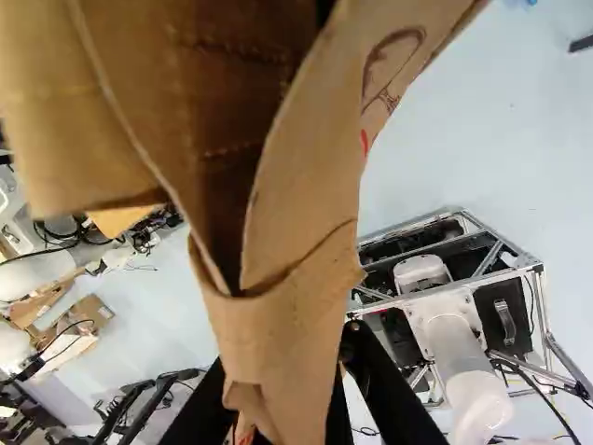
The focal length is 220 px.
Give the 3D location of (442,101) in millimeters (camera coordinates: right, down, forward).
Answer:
(608, -505, 916)

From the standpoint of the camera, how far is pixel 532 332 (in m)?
0.624

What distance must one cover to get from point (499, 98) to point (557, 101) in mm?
223

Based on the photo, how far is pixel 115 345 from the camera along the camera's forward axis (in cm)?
206.1

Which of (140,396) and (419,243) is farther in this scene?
(140,396)

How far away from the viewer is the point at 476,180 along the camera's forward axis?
98.9 cm

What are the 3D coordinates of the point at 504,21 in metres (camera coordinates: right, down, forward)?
(0.771, -0.744, 0.781)

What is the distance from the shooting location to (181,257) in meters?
1.518

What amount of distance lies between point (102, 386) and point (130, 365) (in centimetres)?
75.3

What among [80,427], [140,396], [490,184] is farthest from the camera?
[80,427]

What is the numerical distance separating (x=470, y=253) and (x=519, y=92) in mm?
681

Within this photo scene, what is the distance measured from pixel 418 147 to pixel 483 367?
85.9 cm

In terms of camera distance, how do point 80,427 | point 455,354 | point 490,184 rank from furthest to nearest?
1. point 80,427
2. point 490,184
3. point 455,354

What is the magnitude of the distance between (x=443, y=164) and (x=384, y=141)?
289 mm

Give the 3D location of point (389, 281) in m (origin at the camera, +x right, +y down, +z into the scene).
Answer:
(0.364, 0.230, 0.851)

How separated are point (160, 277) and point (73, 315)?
742mm

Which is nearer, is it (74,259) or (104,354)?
(74,259)

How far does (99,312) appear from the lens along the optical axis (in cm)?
179.6

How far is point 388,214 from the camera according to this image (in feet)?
3.712

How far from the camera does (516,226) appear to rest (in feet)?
3.330

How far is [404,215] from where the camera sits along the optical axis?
3.660ft

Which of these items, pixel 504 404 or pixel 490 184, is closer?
pixel 504 404

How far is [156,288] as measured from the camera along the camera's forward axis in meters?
1.686
